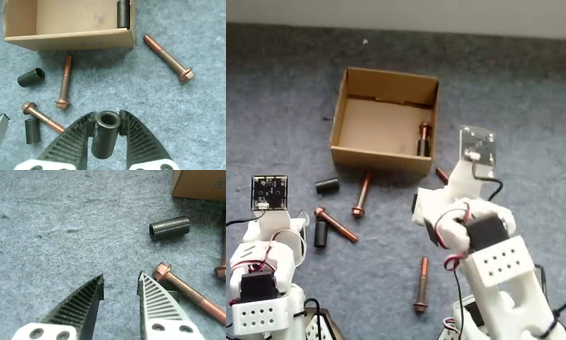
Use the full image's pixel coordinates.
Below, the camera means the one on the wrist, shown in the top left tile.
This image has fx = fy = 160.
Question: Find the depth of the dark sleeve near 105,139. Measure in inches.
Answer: 4.5

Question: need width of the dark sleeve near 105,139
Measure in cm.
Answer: 1.7

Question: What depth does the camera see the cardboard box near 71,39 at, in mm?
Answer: 179

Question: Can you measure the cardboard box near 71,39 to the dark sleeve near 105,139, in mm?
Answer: 119

